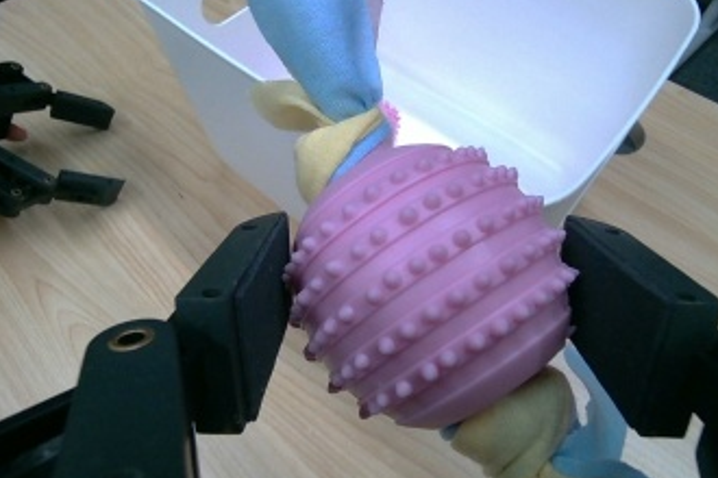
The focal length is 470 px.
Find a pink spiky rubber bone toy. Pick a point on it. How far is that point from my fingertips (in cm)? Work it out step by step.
Where the fingertips would meet: at (423, 259), depth ≈ 11.2 cm
Pink spiky rubber bone toy: at (427, 272), depth ≈ 7.8 cm
Forward = object depth − fingertip depth = 7.8 − 11.2 = -3.4 cm
Right of the fingertips ≈ -0.2 cm
Down from the fingertips ≈ 0.0 cm
Total distance = √(forward² + right² + down²) = √((-3.4)² + (-0.2)² + 0.0²) = 3.4 cm
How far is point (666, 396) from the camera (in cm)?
7.2
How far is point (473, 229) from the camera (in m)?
0.080
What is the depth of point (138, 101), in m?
0.401
